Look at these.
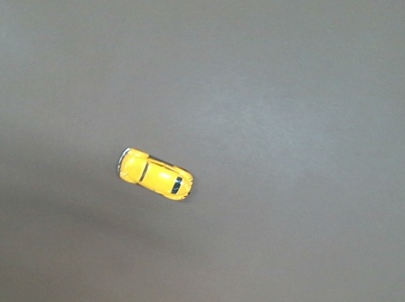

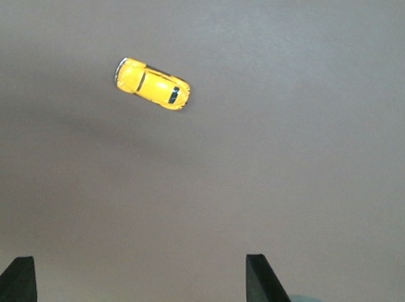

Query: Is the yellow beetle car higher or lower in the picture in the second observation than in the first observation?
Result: higher
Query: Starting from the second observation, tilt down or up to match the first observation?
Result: up
